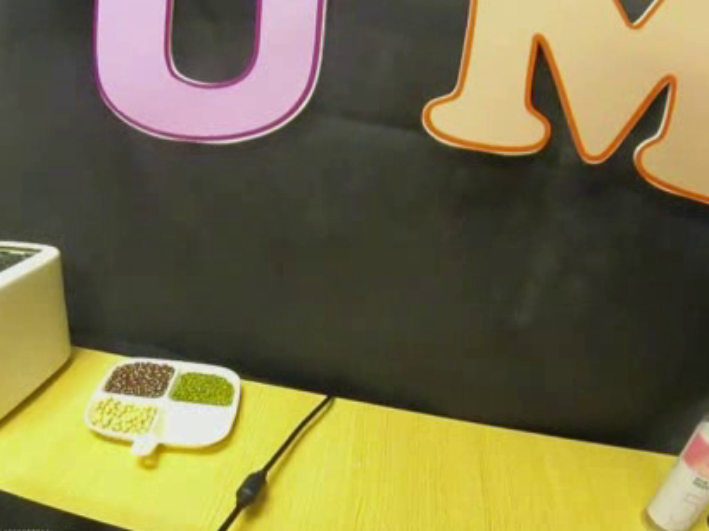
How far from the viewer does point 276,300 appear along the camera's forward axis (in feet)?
1.86

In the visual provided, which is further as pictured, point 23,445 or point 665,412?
point 665,412

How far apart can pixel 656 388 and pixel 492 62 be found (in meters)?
0.42

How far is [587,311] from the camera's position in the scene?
528mm

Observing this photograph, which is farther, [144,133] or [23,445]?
[144,133]

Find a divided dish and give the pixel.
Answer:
(166, 404)

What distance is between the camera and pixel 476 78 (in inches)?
18.05

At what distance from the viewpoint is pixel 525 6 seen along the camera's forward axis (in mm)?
425

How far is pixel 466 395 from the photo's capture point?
575 millimetres

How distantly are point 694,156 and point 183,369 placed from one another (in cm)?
59.4

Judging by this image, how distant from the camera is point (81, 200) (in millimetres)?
565

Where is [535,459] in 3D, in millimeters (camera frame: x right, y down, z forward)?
(198, 219, 525)

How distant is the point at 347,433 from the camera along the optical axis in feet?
1.72

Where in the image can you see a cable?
[252,490]

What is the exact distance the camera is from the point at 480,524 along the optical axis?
41.4cm

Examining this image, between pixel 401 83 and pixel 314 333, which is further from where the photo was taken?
pixel 314 333

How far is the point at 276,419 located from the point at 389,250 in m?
0.22

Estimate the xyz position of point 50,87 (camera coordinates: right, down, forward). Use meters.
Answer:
(-0.324, -0.251, 0.530)

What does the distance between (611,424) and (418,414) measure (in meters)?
0.23
